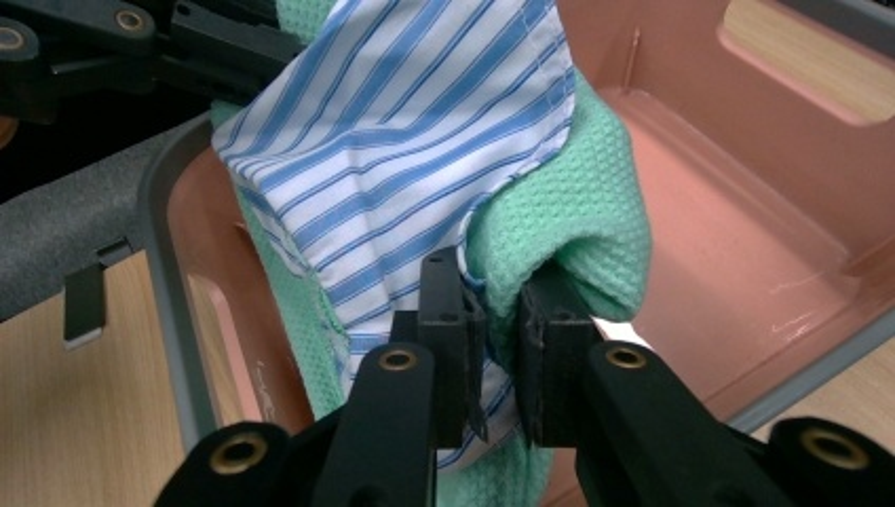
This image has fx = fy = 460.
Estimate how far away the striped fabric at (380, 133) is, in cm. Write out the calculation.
Real span ≈ 4.7 cm
Edge pixels: (300, 57), (469, 216)
Apparent span = sqrt((469 - 300)^2 + (216 - 57)^2) = 232 px
Depth = focal length * real span / apparent span = 460 * 4.7 / 232 = 9.3 cm
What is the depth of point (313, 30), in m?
0.101
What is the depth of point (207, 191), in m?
0.197
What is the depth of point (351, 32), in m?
0.094
